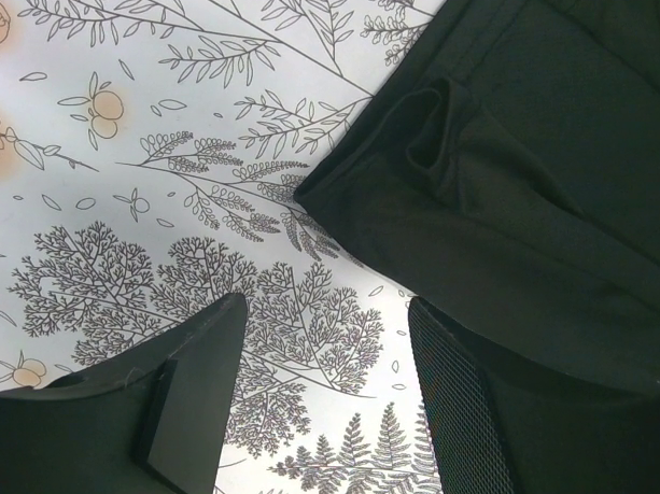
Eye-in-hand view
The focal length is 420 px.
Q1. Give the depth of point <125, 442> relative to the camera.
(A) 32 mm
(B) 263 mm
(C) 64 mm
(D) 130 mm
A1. (C) 64 mm

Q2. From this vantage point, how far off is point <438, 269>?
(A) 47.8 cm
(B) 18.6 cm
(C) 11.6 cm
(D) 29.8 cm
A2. (B) 18.6 cm

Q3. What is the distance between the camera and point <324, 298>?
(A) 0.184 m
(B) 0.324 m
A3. (A) 0.184 m

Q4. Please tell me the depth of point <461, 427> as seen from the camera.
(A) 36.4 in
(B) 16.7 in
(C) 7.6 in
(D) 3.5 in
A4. (D) 3.5 in

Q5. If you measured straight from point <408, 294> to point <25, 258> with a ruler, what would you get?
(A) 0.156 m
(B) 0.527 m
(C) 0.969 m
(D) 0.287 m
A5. (A) 0.156 m

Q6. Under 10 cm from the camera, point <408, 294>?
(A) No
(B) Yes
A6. (A) No

